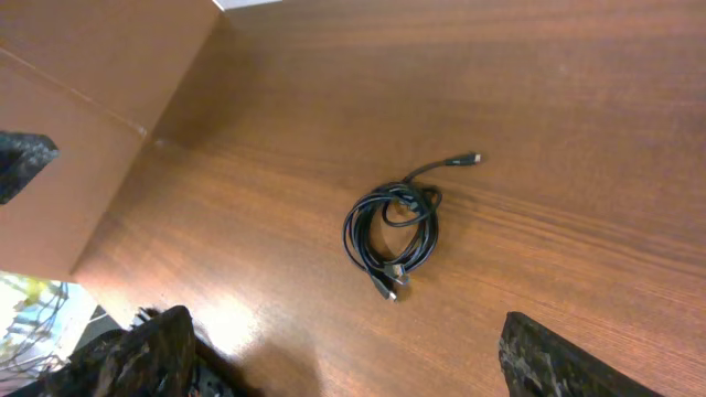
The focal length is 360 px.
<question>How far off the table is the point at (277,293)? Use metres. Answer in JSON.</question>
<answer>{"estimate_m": 0.000}</answer>
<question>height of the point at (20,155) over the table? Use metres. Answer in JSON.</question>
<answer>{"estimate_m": 0.342}</answer>
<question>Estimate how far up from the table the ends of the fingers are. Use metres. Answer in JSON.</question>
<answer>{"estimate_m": 0.336}</answer>
